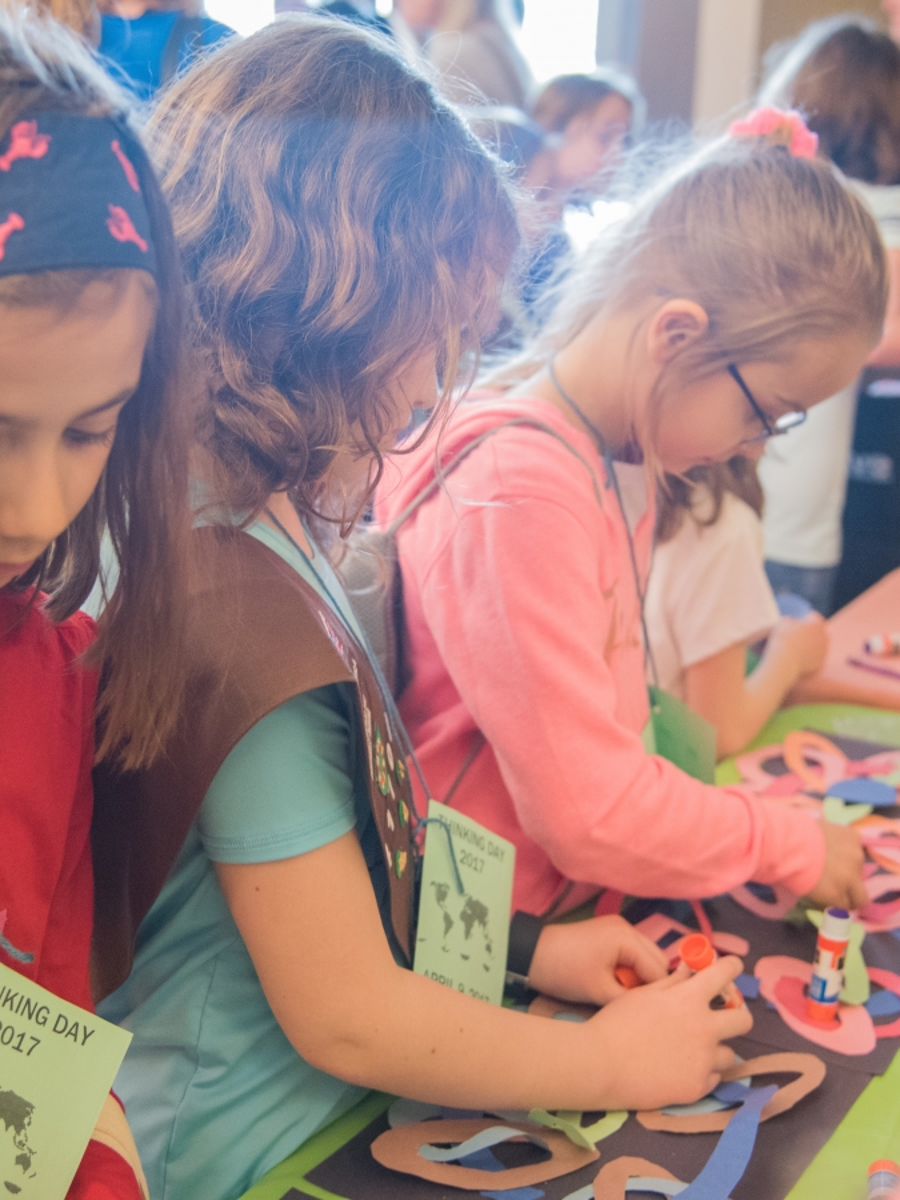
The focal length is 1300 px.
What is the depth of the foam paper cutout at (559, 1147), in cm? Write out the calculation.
Opposite edges: (373, 1154), (599, 1154)
Real size: about 14.4 cm
Size in the image = 599 - 373 = 226 px
Depth = focal length * real size / size in the image = 1300 * 14.4 / 226 = 82.8 cm
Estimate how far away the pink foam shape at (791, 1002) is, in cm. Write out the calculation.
Opposite edges: (757, 961), (870, 1051)
Real size: about 10.9 cm
Size in the image = sqrt((870 - 757)^2 + (1051 - 961)^2) = 144 px
Depth = focal length * real size / size in the image = 1300 * 10.9 / 144 = 98.4 cm
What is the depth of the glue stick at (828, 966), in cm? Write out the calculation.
Opposite edges: (836, 907), (820, 1025)
Real size: about 8.9 cm
Size in the image = sqrt((836 - 820)^2 + (1025 - 907)^2) = 119 px
Depth = focal length * real size / size in the image = 1300 * 8.9 / 119 = 97.2 cm
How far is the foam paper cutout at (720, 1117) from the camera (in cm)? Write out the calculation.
Opposite edges: (652, 1129), (808, 1053)
Real size: about 11.8 cm
Size in the image = sqrt((808 - 652)^2 + (1129 - 1053)^2) = 174 px
Depth = focal length * real size / size in the image = 1300 * 11.8 / 174 = 88.2 cm
